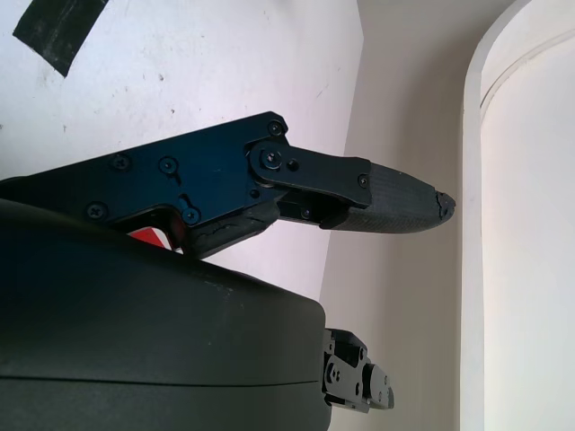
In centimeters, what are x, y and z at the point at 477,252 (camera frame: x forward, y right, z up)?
(62.4, 32.4, -6.5)

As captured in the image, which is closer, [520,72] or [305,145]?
[305,145]

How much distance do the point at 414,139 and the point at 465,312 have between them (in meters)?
0.442

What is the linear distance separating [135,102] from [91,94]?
0.035 meters

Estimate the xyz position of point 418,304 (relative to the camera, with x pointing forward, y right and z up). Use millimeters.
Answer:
(703, 246, -177)

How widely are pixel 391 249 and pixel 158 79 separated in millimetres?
598

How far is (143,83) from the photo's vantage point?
0.255 meters

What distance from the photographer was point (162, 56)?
27.0 cm

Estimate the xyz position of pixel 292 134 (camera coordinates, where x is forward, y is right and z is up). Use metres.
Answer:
(0.530, -0.004, 0.123)

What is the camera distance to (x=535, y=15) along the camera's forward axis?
2.620 ft

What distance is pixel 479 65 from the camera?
0.785 metres

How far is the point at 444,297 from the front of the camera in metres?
0.694

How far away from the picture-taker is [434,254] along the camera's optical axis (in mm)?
724

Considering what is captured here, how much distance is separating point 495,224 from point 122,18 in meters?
0.762

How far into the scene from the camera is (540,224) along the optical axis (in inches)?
28.36

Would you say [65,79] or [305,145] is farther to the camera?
[305,145]

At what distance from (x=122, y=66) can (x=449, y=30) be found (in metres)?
0.955

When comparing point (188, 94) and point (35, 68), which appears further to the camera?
point (188, 94)

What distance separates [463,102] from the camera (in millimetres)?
784

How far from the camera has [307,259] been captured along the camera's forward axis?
63.6 cm

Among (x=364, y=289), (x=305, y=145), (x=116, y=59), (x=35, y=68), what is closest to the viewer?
(x=35, y=68)

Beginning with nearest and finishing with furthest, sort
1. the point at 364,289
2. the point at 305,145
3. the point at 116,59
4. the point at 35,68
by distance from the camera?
the point at 35,68
the point at 116,59
the point at 305,145
the point at 364,289

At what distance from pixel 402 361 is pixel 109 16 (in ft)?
2.263
